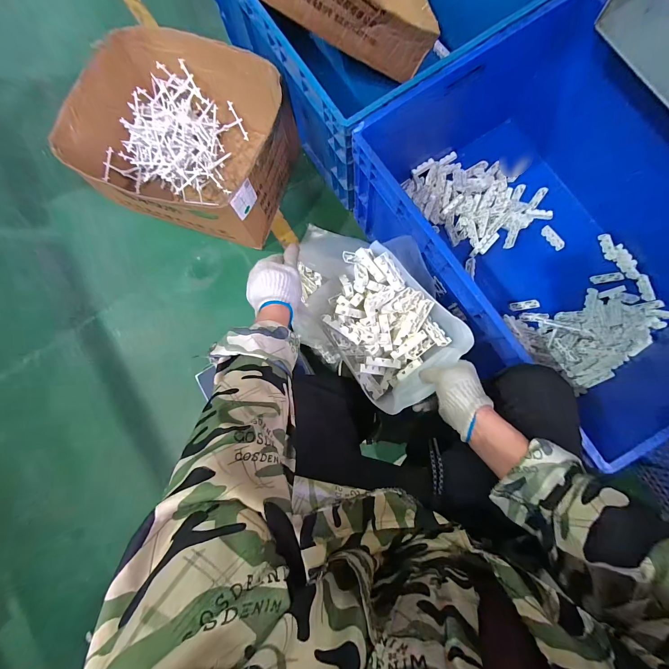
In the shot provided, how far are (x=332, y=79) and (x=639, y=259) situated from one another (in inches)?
43.38

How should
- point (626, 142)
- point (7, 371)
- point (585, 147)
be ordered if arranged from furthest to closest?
point (7, 371) → point (585, 147) → point (626, 142)

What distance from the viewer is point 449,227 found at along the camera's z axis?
0.908 meters

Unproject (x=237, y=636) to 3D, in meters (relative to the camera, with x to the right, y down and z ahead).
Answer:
(-0.056, 0.174, 0.171)

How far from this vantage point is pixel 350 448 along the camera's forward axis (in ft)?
1.633

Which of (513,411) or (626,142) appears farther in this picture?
(626,142)

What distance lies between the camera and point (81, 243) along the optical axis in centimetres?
100.7

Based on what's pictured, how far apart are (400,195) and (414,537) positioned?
0.589m

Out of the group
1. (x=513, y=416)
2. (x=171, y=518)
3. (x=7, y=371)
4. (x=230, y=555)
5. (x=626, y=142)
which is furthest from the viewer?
(x=7, y=371)

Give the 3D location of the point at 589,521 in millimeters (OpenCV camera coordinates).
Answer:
(263, 193, 307)

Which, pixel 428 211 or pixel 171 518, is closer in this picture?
pixel 171 518

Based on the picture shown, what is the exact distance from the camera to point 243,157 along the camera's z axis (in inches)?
40.42

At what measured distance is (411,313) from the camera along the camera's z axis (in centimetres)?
56.0

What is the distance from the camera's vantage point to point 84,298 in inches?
39.84

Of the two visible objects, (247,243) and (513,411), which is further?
(247,243)

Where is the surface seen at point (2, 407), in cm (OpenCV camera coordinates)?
(-114.8, 25.3, 102.9)

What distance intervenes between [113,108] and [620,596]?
4.840 feet

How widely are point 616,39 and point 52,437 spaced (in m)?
1.868

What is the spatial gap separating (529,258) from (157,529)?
1064 mm

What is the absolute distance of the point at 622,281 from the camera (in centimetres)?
86.7

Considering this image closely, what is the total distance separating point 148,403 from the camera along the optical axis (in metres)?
1.027

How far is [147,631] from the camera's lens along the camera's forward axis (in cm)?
17.2

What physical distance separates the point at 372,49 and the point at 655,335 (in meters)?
1.124
